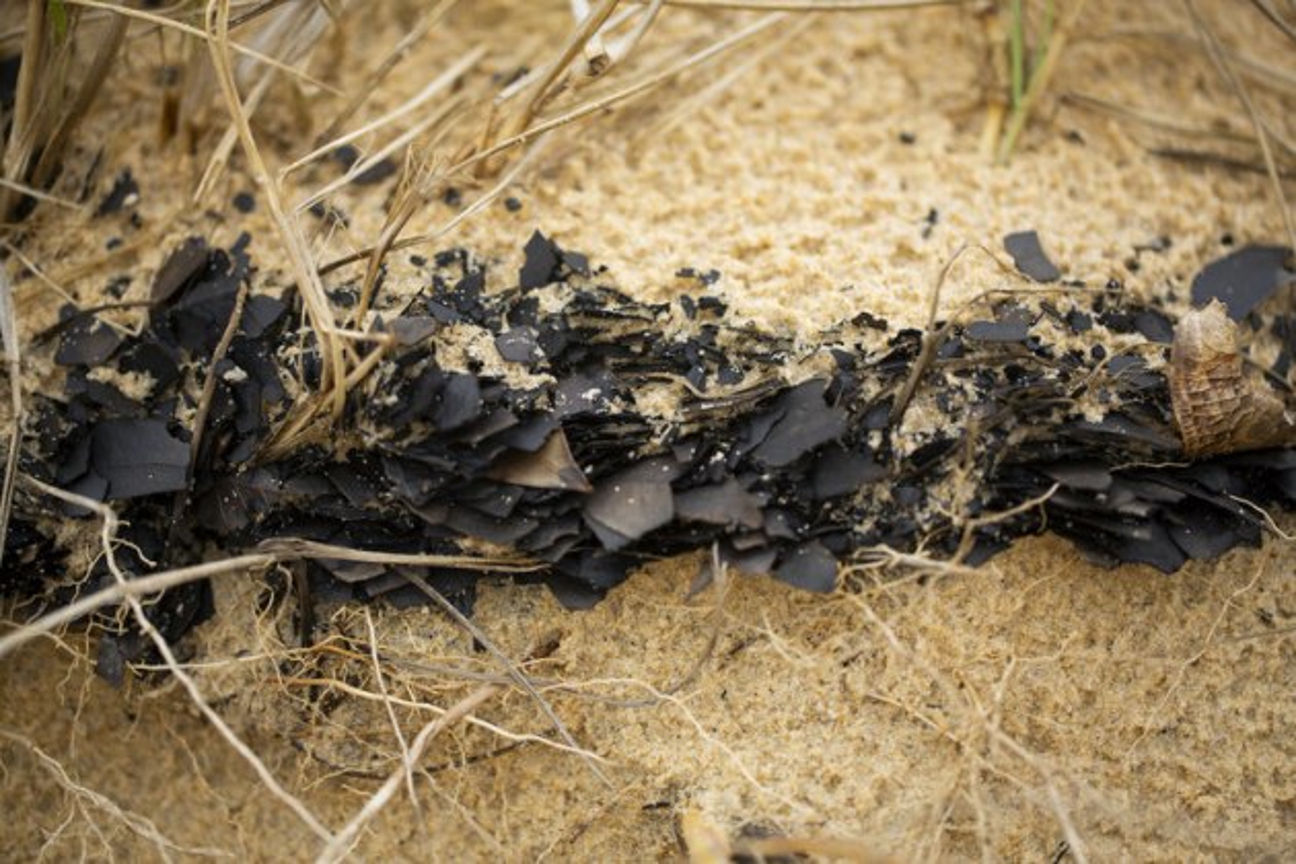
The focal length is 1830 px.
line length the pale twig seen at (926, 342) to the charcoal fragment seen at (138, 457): 0.17 m.
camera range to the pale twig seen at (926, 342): 0.37 m.
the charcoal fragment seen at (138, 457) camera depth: 0.38 m.
